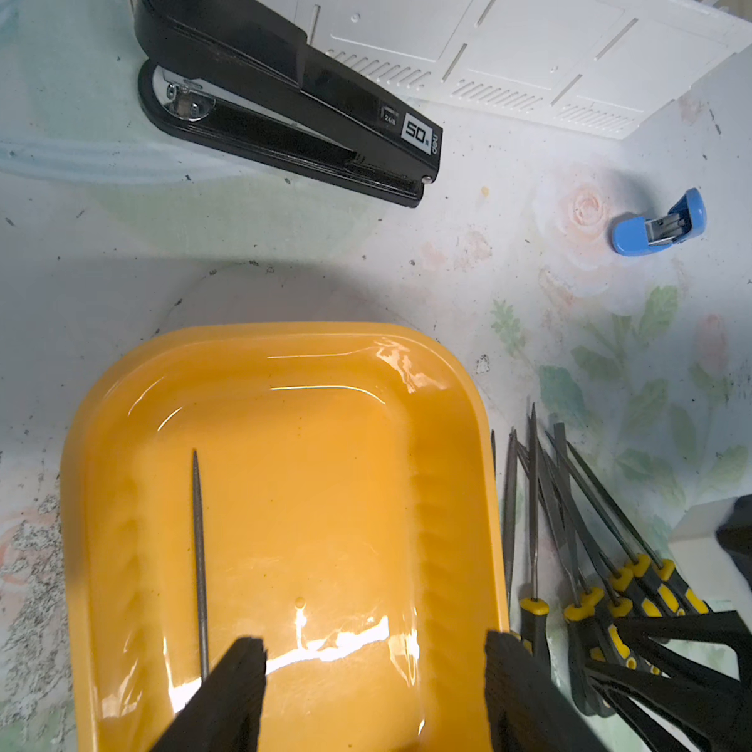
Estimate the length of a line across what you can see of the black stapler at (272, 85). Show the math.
Real size ~ 14.1 cm
Edges: (139, 45), (442, 137)
Size in the image = sqrt((442 - 139)**2 + (137 - 45)**2) = 317 px
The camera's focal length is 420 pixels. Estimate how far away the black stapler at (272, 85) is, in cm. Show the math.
Depth = focal length * real size / size in the image = 420 * 14.1 / 317 = 18.7 cm
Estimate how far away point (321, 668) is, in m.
0.222
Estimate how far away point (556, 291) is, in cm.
29.1
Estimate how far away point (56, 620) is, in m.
0.188
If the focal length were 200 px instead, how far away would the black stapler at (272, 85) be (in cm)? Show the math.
Depth = focal length * real size / size in the image = 200 * 14.1 / 317 = 8.9 cm
